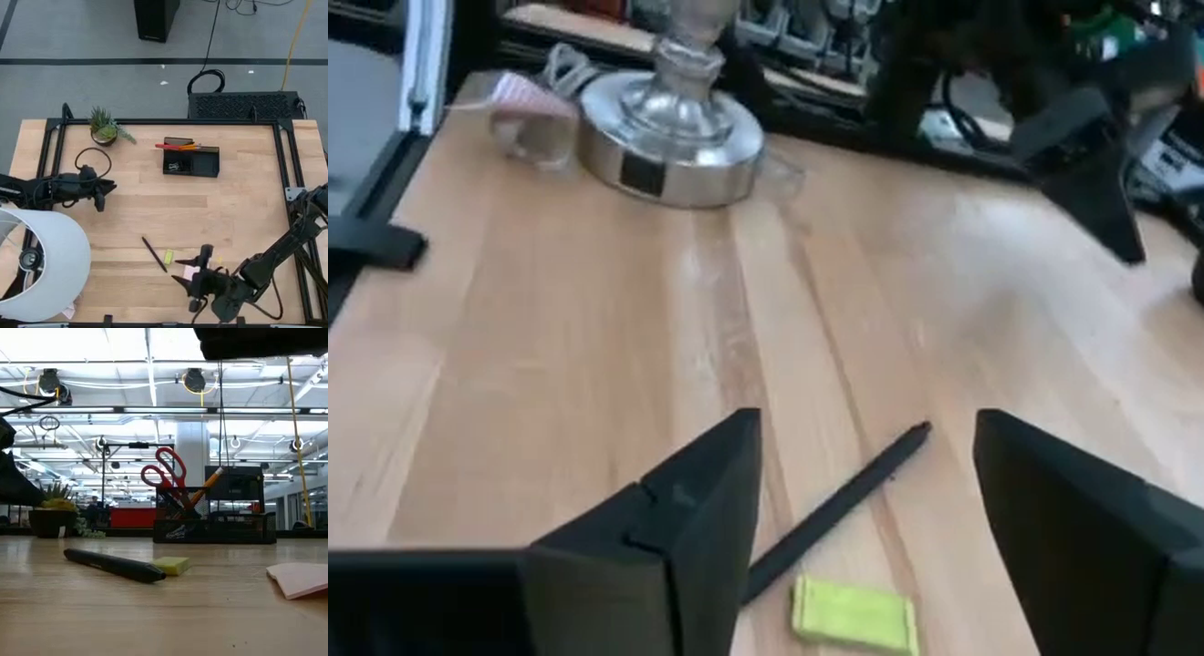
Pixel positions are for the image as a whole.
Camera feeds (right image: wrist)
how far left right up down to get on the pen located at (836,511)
0.0 in left and 4.0 in down

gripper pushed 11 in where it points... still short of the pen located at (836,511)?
No

